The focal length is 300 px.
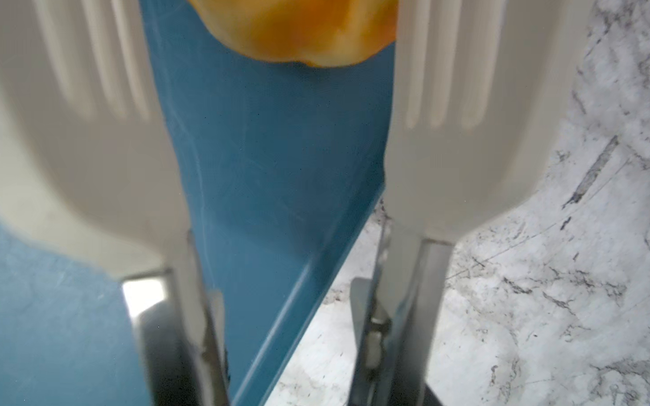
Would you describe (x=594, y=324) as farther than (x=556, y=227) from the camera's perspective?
Yes

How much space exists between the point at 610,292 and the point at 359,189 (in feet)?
0.742

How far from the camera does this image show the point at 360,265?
15.4 cm

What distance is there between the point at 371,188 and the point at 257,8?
0.078m

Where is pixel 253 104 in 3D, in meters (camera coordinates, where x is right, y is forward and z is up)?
(-0.026, 0.103, 0.033)

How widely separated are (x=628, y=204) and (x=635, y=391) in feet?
0.696

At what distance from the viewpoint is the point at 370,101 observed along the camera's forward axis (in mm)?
117

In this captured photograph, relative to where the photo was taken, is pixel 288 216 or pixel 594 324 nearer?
pixel 288 216

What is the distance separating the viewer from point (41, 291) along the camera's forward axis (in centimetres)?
10.2

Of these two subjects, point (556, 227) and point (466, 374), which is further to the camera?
point (466, 374)

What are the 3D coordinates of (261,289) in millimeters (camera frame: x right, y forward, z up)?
(-28, 132, -35)

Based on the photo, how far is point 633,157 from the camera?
19.1cm

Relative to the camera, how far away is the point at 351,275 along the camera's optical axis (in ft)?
0.504

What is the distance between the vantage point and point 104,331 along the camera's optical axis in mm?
116

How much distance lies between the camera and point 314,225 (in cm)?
12.9

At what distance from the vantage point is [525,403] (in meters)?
0.254

